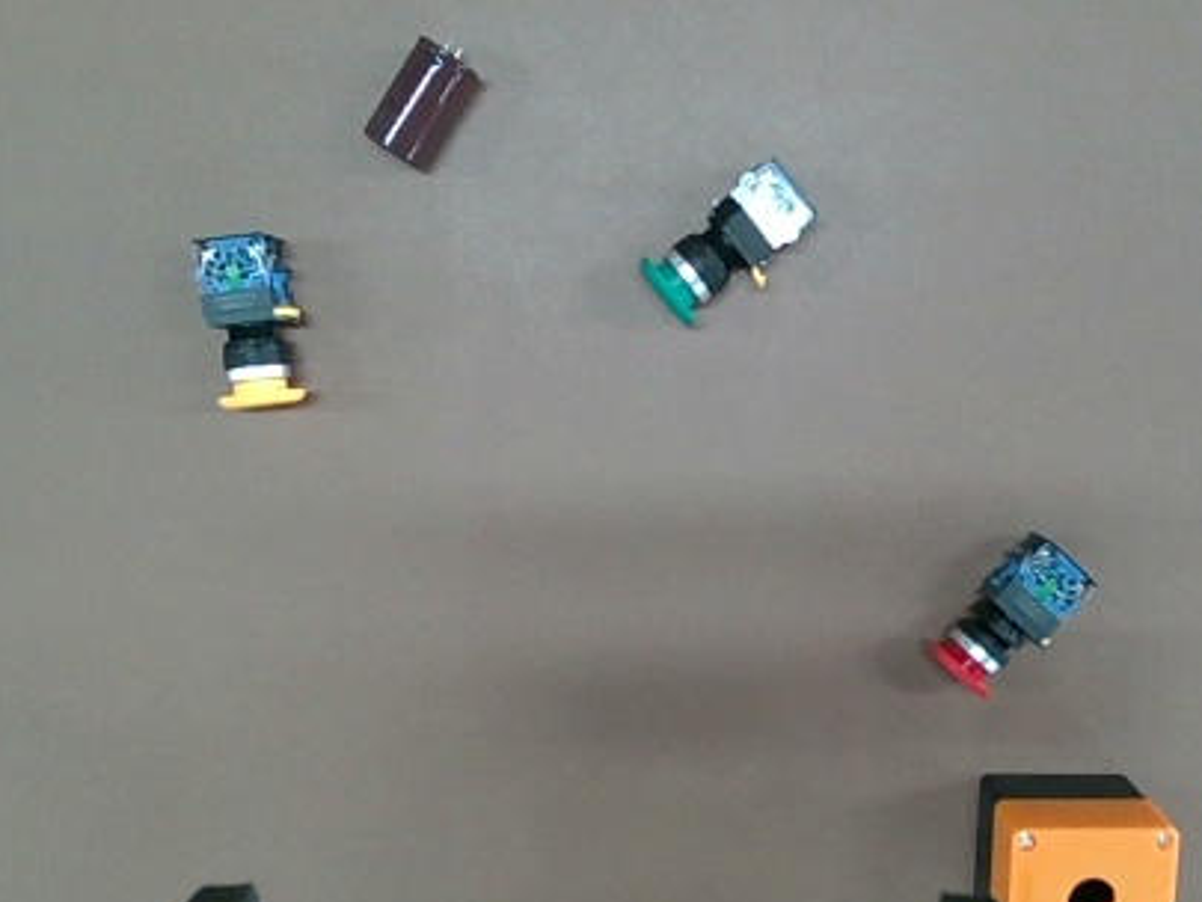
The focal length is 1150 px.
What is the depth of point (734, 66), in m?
0.526
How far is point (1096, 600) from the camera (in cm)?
56.7
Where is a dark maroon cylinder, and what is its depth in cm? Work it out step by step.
Position in the image: (416, 117)
Edge pixels: (392, 154), (458, 51)
Apparent size = √((458 - 392)² + (154 - 51)²) = 122 px
True size ≈ 5.4 cm
Distance from the camera = focal length × true size / apparent size = 1150 × 5.4 / 122 = 50.9 cm
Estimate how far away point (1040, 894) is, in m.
0.532
